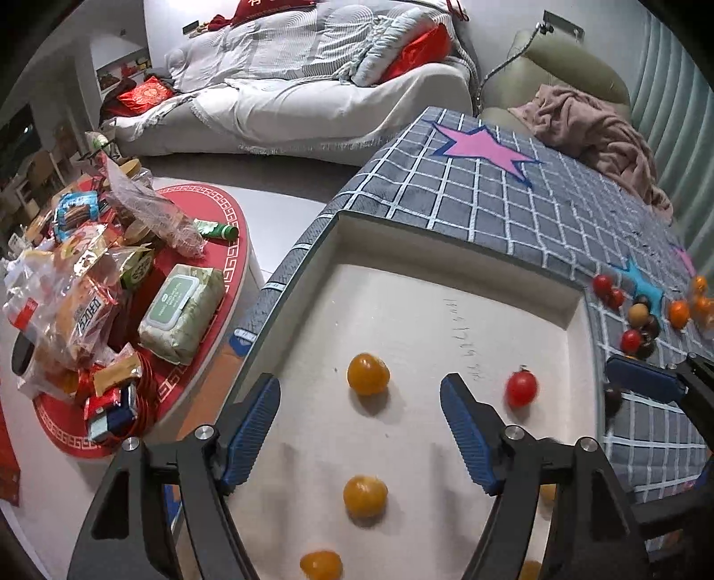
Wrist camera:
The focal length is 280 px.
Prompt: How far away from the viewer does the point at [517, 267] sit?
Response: About 18.0 cm from the camera.

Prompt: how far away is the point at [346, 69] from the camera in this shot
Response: Approximately 84.9 cm.

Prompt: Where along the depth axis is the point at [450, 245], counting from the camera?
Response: 18.9 cm from the camera.

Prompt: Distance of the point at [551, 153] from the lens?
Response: I'd estimate 41.0 cm.

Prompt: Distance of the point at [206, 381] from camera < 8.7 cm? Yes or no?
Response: no

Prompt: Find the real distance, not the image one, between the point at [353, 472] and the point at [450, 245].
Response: I'd say 16.2 cm.

